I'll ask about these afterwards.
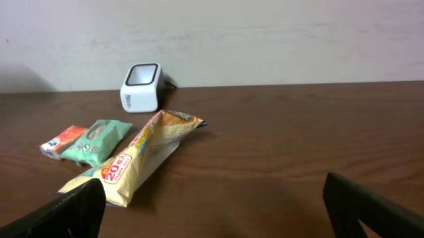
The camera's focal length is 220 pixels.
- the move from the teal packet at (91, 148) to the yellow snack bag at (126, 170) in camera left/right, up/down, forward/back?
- 10.1 cm right; 1.0 cm down; 11.0 cm back.
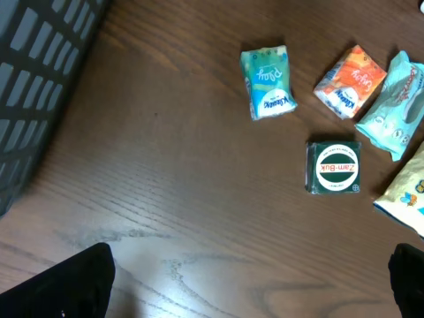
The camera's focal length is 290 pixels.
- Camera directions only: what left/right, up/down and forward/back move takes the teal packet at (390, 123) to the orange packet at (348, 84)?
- 5.3 cm left; 4.4 cm up; 0.9 cm back.
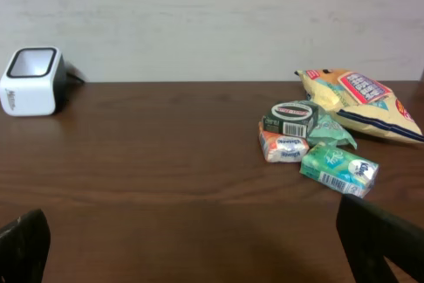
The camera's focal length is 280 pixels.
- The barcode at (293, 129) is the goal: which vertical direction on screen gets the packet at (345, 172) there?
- Up.
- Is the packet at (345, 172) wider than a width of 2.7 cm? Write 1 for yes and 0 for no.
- 1
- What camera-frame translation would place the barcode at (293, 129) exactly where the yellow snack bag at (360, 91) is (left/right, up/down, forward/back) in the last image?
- 13.6 cm right; 6.1 cm up; 6.9 cm forward.
